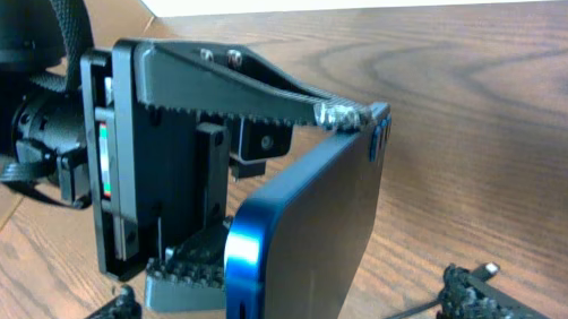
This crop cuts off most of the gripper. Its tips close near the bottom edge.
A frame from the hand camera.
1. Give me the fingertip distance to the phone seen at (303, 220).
Measured from the fingertips, the phone seen at (303, 220) is 1.3 in away.
